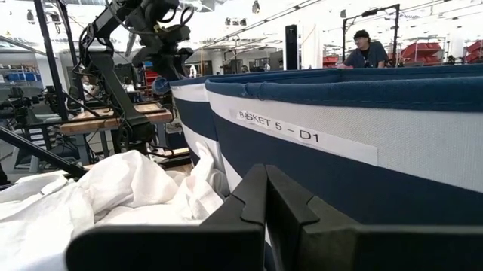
Measured from the camera, the white cloth at x=126, y=193 is 40.9 cm away.
The vertical component of the white cloth at x=126, y=193's offset from the gripper axis, in the wrist image, is 18.1 cm down.
The arm's lateral step to align the jaws with the white cloth at x=126, y=193 is 20.3 cm to the left.
